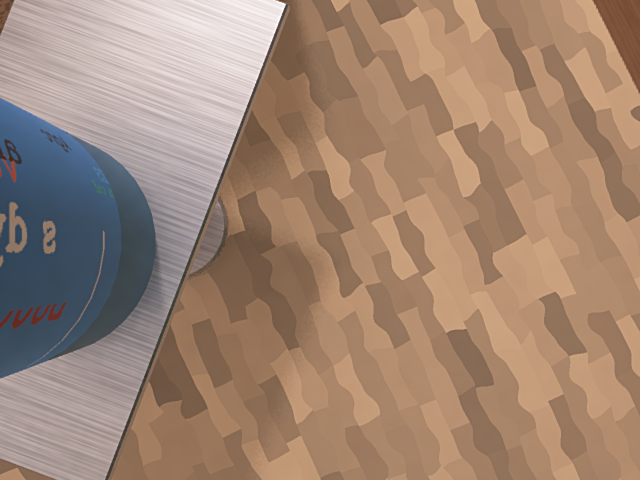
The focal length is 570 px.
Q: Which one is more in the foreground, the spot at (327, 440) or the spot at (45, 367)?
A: The spot at (45, 367) is in front.
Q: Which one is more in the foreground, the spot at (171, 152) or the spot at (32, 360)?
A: The spot at (32, 360) is in front.
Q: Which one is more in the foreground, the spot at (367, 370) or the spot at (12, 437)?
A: The spot at (12, 437) is in front.
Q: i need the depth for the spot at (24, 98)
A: About 23.1 centimetres.
